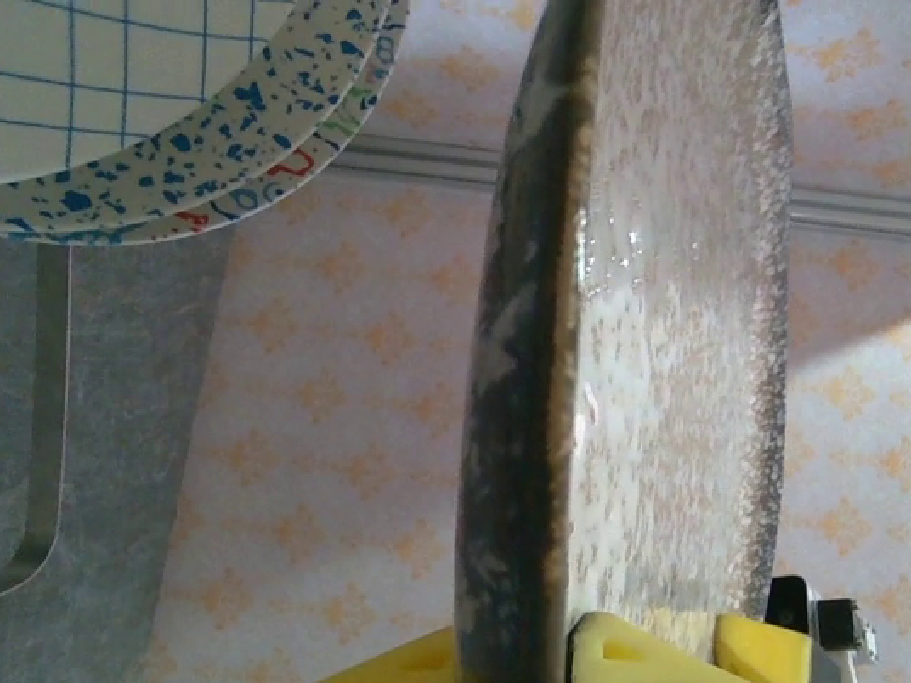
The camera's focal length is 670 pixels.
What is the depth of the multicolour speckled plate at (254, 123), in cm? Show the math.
True size ≈ 13.3 cm
Edges: (41, 232), (378, 28)
Size in the image = √((378 - 41)² + (232 - 28)²) = 394 px
Distance = focal length × true size / size in the image = 670 × 13.3 / 394 = 22.6 cm
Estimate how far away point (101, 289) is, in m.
0.468
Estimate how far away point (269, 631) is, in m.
0.665
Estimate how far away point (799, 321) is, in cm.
72.1
